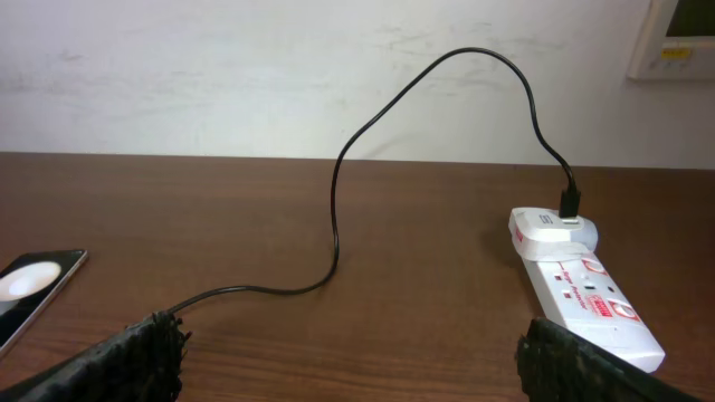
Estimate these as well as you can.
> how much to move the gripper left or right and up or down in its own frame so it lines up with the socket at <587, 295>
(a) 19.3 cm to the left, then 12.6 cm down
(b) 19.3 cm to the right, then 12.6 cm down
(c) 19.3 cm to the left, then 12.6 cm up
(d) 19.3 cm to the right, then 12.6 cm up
b
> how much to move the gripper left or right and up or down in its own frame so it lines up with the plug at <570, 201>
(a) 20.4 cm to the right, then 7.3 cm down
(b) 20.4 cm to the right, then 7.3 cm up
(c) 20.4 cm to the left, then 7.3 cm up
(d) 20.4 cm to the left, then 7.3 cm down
a
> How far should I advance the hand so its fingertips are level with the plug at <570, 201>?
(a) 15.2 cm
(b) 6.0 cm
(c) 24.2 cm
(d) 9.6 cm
c
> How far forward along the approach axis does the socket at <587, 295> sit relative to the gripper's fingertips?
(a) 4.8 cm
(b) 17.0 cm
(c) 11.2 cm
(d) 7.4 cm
b
